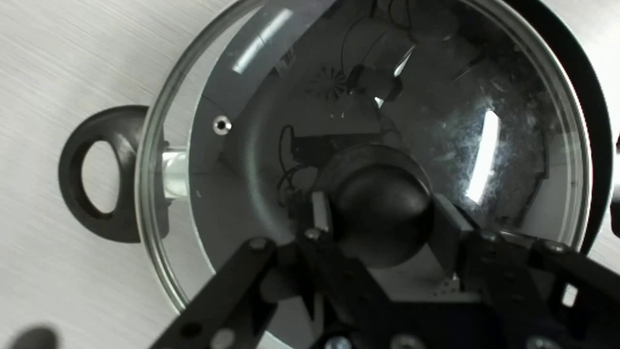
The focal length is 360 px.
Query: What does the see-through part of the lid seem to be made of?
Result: Clear glass
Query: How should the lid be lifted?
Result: Grip it firmly by its central knob and lift it straight up, keeping it level.
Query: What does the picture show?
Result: A dark gripper is at the black knob of a clear lid, which sits on a dark pan with a black loop handle on a pale surface.
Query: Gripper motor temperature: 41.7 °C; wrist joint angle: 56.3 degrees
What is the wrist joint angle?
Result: The wrist joint angle is 56.3 degrees.
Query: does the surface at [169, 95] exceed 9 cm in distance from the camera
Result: yes
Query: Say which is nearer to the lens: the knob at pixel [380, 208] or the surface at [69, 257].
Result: Closer: the knob at pixel [380, 208]
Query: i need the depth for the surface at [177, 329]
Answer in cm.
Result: Its depth is about 8.4 cm.
